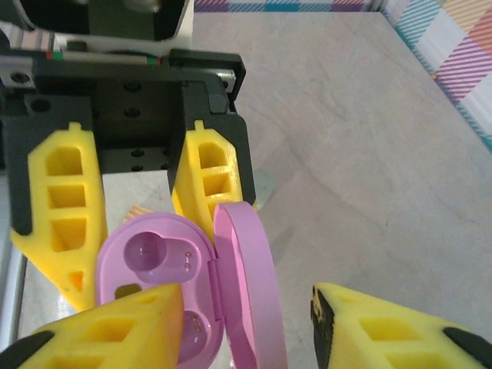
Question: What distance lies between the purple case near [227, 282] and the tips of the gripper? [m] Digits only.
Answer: 0.010

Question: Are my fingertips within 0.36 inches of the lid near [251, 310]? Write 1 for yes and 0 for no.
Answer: 0

